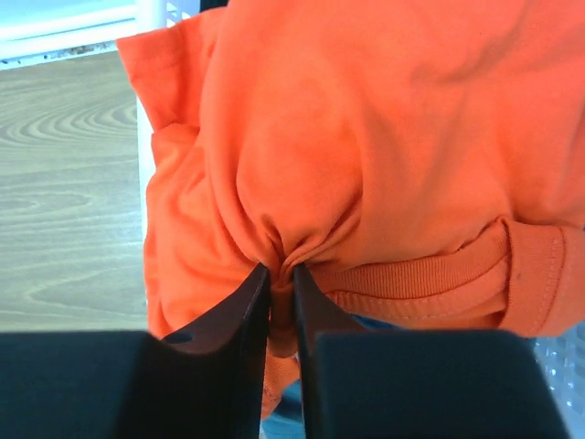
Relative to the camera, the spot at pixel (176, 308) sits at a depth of 163 mm.
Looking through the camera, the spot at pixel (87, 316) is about 362 mm away.
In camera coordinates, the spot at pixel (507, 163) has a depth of 145 mm.
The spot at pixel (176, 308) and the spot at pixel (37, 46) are 345 mm apart.
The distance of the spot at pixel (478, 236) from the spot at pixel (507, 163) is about 32 mm.
